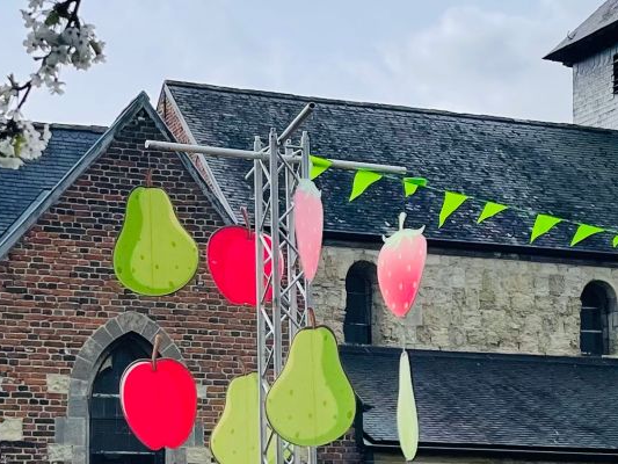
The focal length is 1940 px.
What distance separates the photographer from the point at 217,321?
17.3 metres

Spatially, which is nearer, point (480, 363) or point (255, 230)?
point (255, 230)

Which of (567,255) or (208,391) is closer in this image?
(208,391)

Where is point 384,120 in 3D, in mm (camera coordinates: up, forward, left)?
(1431, 24870, -961)

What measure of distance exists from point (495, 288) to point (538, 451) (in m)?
3.76

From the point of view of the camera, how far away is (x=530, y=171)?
24615 millimetres

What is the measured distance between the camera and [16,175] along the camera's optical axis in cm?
2176

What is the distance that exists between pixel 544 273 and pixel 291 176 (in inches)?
327

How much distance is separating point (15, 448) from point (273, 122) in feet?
26.4

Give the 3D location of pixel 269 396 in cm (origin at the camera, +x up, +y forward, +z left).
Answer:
(-106, 1259, 26)

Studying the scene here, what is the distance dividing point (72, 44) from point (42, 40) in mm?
94

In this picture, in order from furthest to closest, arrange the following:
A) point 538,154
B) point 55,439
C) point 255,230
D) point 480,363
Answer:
1. point 538,154
2. point 480,363
3. point 55,439
4. point 255,230

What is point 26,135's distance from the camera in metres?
5.86

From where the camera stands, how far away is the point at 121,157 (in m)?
17.5

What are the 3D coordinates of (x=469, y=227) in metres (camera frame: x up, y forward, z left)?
(0.05, 22.20, -1.82)

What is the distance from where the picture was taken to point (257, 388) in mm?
13754

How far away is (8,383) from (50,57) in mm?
11102

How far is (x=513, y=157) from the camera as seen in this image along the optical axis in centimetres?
2492

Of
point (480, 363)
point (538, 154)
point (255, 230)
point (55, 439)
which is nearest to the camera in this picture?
point (255, 230)

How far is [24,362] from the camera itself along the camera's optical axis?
54.8 ft

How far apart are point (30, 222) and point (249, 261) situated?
11.7 ft

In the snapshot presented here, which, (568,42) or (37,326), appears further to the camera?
(568,42)

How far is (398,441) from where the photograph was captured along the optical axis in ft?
57.9
